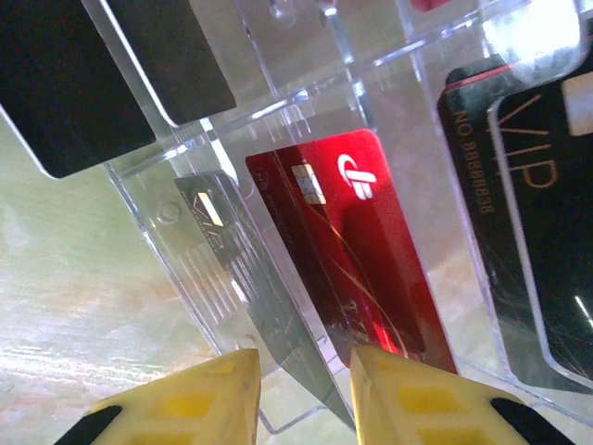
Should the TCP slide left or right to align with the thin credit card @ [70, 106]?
Left.
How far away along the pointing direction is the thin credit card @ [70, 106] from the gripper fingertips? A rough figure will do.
0.02 m.
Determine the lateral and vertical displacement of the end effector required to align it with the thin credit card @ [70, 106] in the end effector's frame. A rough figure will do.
Left by 0.06 m, up by 0.06 m.
